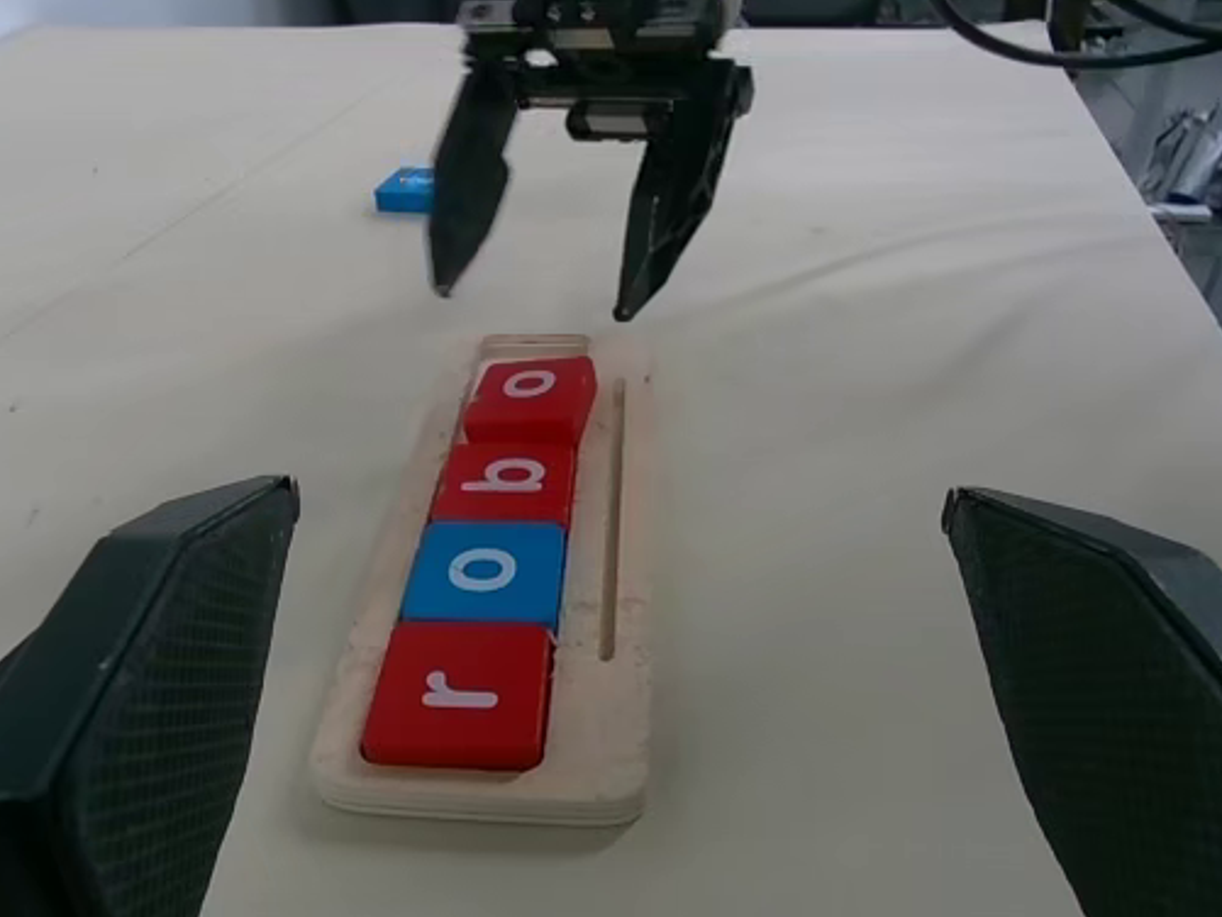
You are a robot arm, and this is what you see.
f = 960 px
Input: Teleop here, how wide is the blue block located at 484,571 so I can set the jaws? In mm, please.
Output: approx. 33 mm
